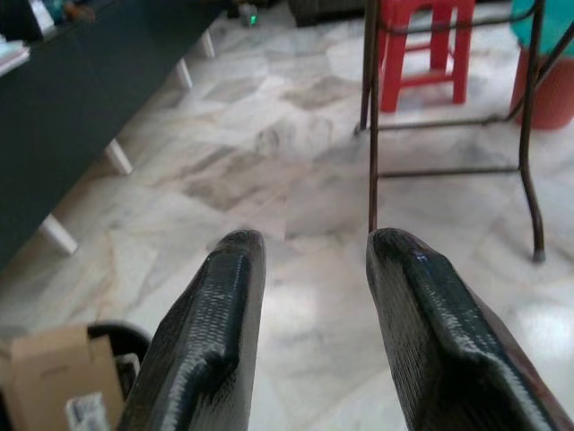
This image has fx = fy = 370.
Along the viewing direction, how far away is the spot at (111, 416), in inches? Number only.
23.8
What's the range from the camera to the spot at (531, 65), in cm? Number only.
86.0
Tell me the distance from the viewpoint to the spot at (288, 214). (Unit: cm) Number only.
114.1
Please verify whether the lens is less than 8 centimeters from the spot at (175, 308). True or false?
True
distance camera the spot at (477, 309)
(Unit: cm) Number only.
6.1
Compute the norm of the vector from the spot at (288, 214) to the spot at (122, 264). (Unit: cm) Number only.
52.9
